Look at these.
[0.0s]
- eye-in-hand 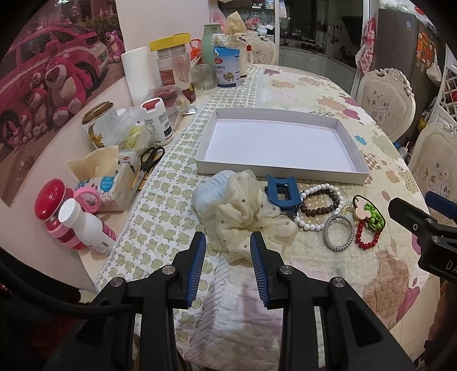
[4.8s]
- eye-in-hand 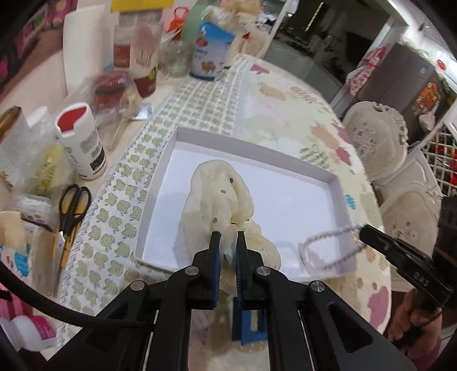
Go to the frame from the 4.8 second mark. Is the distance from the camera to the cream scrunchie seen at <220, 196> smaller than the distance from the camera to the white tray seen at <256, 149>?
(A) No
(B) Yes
B
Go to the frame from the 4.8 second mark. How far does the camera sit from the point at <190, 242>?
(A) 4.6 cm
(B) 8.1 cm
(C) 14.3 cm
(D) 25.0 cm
C
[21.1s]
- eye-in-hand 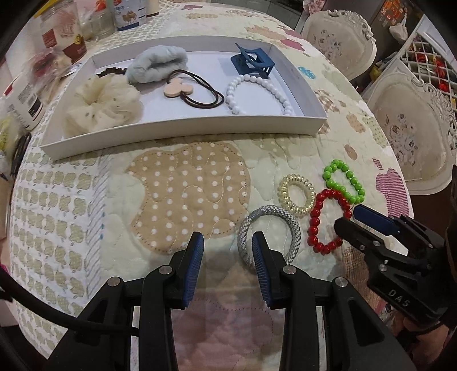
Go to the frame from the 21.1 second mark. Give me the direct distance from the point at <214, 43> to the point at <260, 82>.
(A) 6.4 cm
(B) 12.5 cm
B
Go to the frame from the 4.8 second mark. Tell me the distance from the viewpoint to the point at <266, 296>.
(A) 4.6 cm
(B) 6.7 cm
B
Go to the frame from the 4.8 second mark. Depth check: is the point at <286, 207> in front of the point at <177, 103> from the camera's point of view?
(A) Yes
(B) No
A
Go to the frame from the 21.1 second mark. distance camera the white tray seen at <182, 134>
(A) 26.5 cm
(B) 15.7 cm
B
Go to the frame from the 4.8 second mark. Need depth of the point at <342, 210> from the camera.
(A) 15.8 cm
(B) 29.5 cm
B
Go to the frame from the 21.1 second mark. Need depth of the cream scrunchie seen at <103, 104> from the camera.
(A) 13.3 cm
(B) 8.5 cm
A
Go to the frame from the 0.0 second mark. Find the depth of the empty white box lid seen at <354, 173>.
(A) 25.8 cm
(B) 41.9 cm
A
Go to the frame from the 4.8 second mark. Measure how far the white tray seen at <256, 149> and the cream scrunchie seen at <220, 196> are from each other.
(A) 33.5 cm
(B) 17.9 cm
B
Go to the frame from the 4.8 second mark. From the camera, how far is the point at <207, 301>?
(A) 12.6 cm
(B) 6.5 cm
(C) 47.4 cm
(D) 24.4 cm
B
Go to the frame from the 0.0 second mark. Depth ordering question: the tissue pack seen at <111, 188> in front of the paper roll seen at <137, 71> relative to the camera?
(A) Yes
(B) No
A
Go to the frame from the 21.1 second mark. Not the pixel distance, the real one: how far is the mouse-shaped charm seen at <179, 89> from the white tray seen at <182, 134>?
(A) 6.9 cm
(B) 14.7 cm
A
